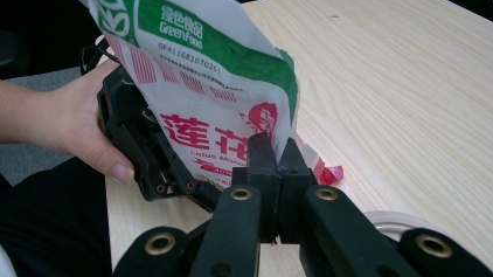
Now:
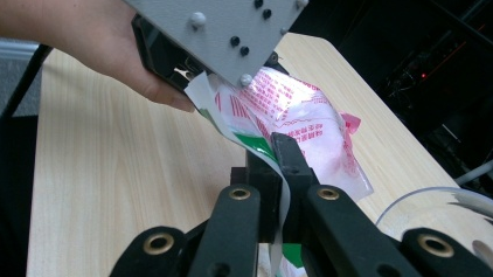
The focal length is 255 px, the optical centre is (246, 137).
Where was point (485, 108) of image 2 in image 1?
out of view
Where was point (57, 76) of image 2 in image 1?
hidden
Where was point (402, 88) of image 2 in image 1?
out of view
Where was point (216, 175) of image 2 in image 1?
hidden
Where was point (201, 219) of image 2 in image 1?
hidden
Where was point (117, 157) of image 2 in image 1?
hidden
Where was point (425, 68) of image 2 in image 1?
out of view
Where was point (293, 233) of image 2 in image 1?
on the gripper
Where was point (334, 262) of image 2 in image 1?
on the gripper
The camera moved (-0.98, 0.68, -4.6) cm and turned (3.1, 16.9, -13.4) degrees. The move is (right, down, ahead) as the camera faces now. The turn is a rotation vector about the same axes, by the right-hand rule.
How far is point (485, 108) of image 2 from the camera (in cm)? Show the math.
Match in image 1: out of view, so can't triangulate
Estimated depth ≈ 157.9 cm
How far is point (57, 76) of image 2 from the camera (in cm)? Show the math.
Match in image 1: hidden, so can't triangulate
Estimated depth ≈ 29.3 cm
